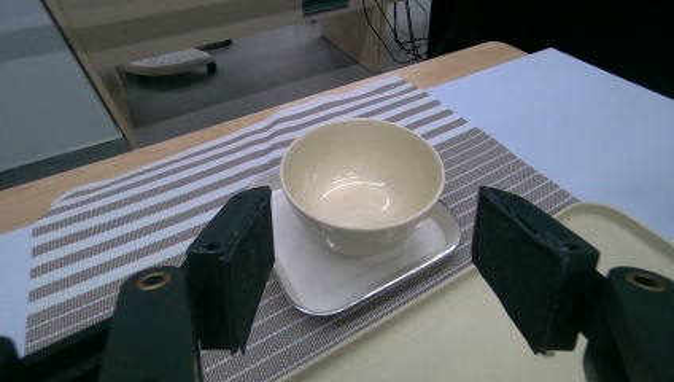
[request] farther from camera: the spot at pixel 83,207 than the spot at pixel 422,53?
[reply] no
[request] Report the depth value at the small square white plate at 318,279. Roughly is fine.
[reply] The camera is 26 cm from the small square white plate at 318,279.
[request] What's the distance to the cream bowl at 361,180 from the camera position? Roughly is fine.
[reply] 31 cm.
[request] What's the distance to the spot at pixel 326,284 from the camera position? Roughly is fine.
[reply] Maybe 26 cm.
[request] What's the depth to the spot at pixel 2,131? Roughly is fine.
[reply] The depth is 108 cm.
